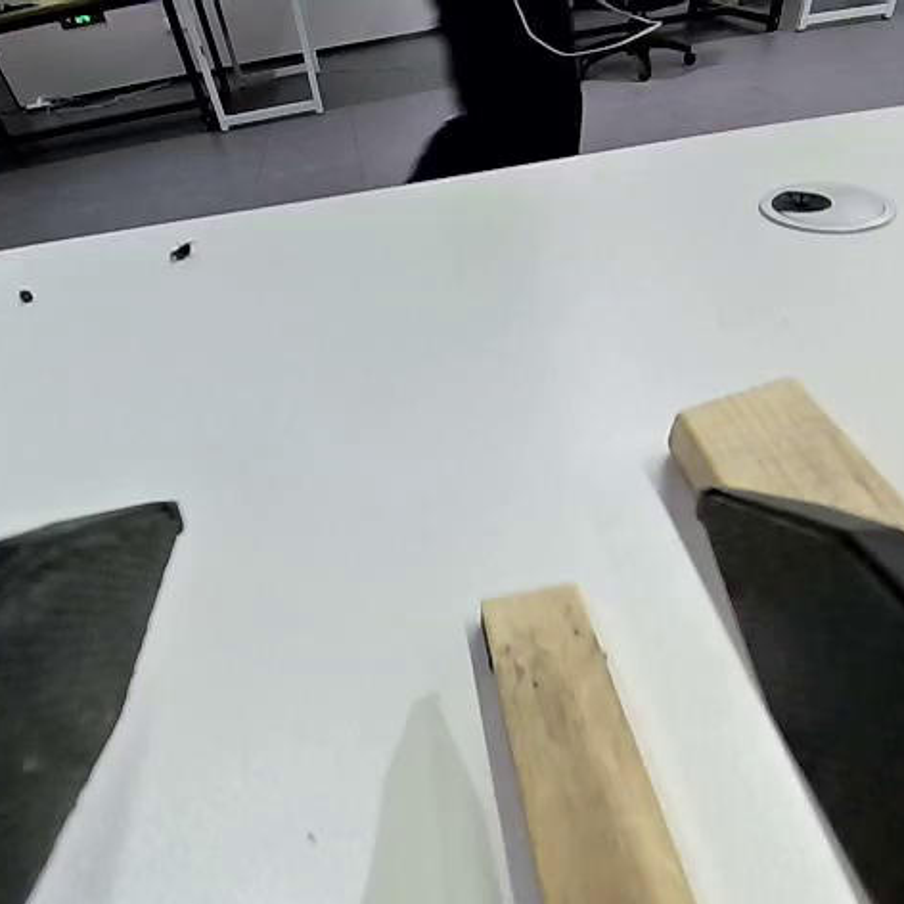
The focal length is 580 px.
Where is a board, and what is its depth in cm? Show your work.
Location: (598, 834)
Opposite edges: (517, 775), (637, 749)
Size in pixels = sqrt((637 - 517)**2 + (775 - 749)**2) = 123 px
Real size ~ 2.6 cm
Distance from the camera = focal length * real size / size in pixels = 580 * 2.6 / 123 = 12.3 cm
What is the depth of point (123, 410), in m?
0.267
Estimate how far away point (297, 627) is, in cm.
17.3
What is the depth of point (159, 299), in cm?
33.2
